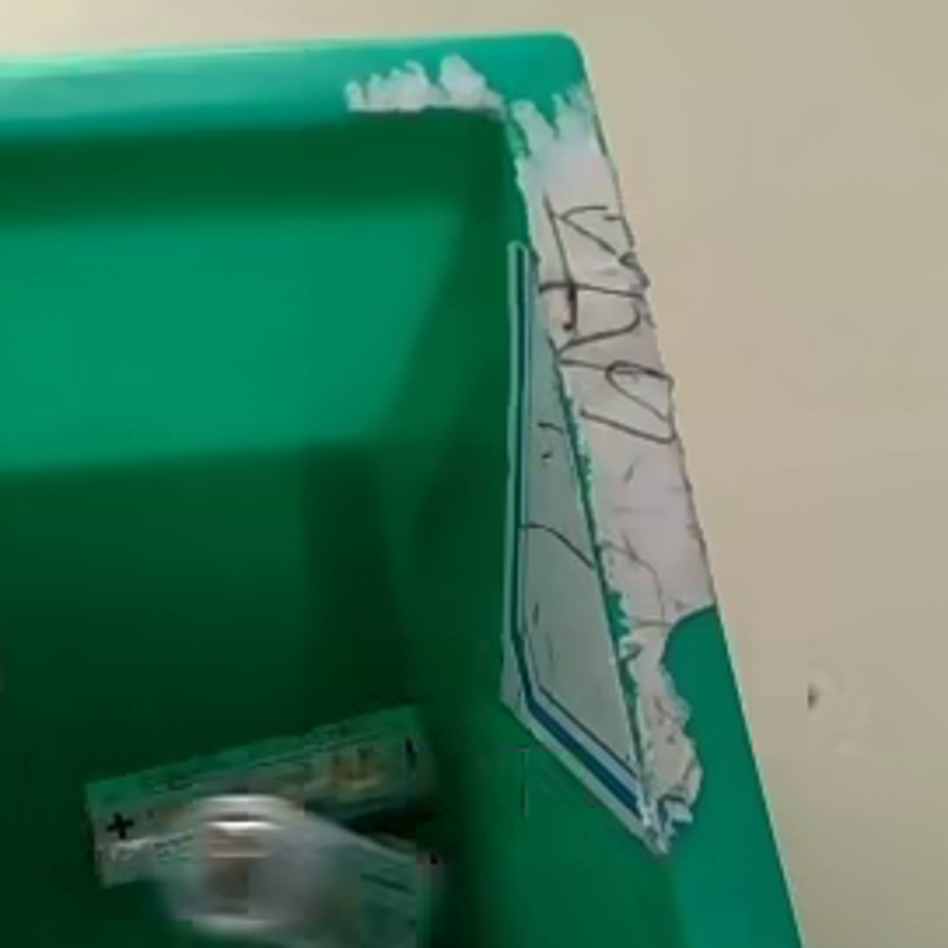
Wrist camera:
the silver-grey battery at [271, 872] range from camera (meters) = 0.180
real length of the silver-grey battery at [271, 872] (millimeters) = 35
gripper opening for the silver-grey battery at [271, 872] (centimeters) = 1.7
